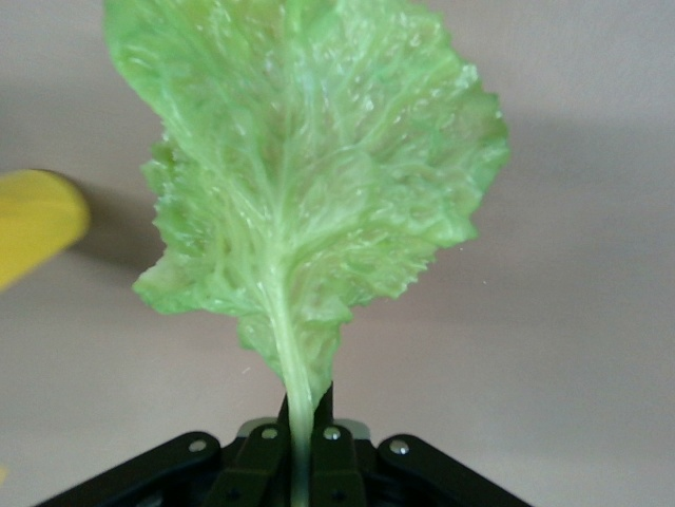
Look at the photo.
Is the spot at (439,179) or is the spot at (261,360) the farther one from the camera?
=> the spot at (261,360)
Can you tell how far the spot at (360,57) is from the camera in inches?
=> ~3.9 in
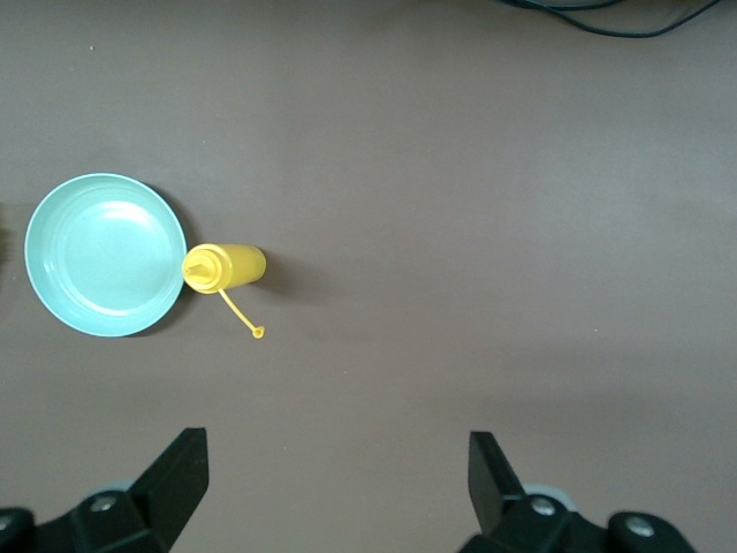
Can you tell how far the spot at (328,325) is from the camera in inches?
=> ~22.2 in
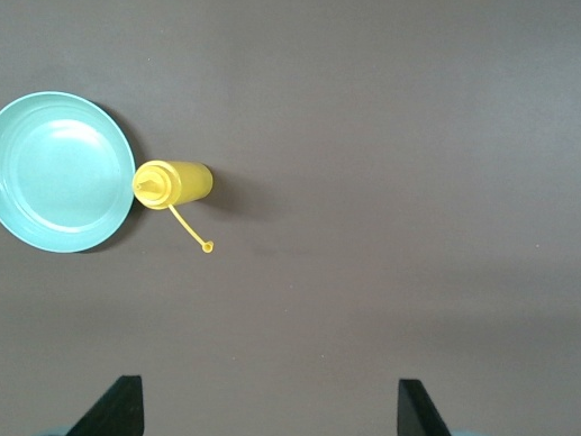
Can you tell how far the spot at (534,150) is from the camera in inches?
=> ~20.9 in
